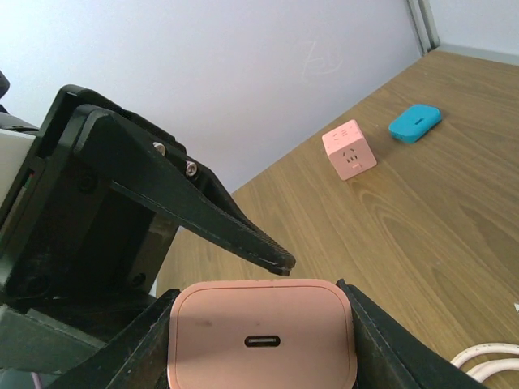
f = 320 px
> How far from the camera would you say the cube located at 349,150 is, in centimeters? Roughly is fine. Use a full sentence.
The distance from the camera to the cube located at 349,150 is 47 centimeters.
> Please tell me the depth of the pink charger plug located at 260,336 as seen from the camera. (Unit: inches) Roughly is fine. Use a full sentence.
The range from the camera to the pink charger plug located at 260,336 is 3 inches.
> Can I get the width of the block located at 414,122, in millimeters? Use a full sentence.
In reality, the block located at 414,122 is 71 millimeters wide.
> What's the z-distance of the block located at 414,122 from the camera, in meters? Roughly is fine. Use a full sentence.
Measured from the camera, the block located at 414,122 is 0.48 meters away.
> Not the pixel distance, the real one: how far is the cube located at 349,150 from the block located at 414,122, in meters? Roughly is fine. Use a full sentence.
A string stretched from the cube located at 349,150 to the block located at 414,122 would measure 0.11 meters.
